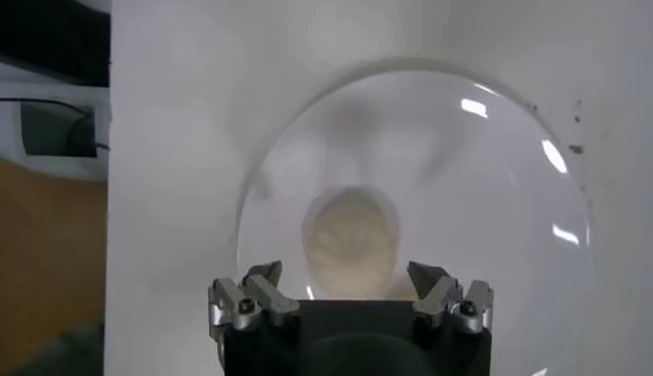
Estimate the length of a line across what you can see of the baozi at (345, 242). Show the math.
Actual size ≈ 8.7 cm
Edge pixels: (302, 242), (397, 242)
Apparent size = 397 − 302 = 95 px
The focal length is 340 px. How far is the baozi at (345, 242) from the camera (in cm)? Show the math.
Distance = focal length × actual size / apparent size = 340 × 8.7 / 95 = 31.1 cm
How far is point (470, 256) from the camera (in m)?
0.312
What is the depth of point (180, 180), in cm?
29.8
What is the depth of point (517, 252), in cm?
31.3
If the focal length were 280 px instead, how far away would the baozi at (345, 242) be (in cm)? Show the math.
Distance = focal length × actual size / apparent size = 280 × 8.7 / 95 = 25.6 cm
